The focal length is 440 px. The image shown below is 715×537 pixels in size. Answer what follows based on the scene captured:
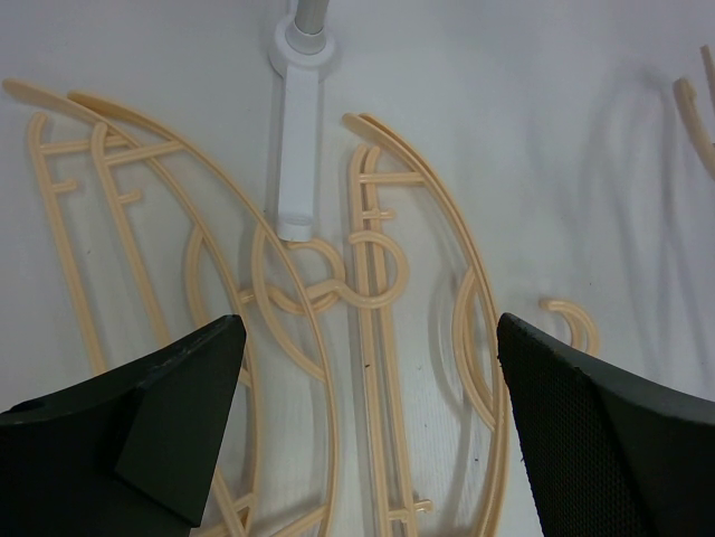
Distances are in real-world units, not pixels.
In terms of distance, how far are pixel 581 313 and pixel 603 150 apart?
18.9cm

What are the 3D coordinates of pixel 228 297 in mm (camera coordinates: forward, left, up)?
(342, 106, -22)

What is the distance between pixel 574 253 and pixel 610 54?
0.26m

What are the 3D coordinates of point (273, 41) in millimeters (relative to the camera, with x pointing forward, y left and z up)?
(377, 78, 198)

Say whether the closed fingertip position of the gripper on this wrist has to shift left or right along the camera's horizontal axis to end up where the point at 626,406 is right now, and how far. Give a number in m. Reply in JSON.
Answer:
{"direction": "right", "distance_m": 0.044}

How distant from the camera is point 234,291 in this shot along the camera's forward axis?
13.37 inches

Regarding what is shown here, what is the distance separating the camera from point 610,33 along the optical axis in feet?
1.68

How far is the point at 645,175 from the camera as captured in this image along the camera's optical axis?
1.553 feet

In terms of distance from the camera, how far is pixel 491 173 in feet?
1.40

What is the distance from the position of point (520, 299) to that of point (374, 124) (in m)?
0.21

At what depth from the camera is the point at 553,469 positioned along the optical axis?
0.338 ft

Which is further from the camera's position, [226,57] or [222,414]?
[226,57]

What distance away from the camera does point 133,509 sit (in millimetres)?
83

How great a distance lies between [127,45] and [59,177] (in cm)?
13.1

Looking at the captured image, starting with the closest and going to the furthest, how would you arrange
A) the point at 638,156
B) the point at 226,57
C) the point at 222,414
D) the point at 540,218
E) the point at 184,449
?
the point at 184,449 < the point at 222,414 < the point at 226,57 < the point at 540,218 < the point at 638,156

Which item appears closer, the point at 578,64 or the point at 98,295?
the point at 98,295

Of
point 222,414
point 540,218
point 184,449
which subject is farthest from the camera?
point 540,218

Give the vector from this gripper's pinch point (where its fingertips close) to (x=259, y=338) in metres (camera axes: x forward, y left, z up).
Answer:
(0.191, 0.082, -0.035)

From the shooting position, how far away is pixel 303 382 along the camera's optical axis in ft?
1.12

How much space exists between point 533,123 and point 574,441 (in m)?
0.43

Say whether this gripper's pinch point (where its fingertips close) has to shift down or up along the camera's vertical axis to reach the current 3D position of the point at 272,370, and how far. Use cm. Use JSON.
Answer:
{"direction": "down", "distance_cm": 5.9}

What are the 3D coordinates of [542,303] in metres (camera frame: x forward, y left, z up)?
(0.405, -0.167, -0.032)

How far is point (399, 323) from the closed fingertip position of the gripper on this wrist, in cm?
22.6

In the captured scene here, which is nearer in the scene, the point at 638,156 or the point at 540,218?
the point at 540,218

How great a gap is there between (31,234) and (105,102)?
0.12 meters

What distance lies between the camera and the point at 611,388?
0.275 ft

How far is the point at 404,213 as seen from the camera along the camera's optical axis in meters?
0.40
